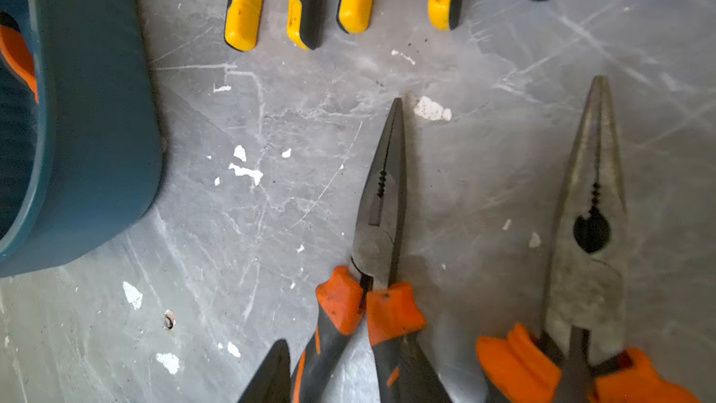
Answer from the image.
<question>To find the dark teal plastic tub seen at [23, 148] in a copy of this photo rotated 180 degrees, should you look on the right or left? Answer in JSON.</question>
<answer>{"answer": "right"}</answer>
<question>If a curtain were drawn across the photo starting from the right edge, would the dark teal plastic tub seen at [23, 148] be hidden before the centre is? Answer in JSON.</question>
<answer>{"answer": "no"}</answer>
